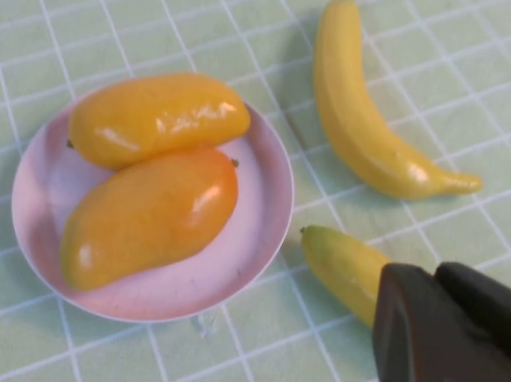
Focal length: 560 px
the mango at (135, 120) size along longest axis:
112 mm
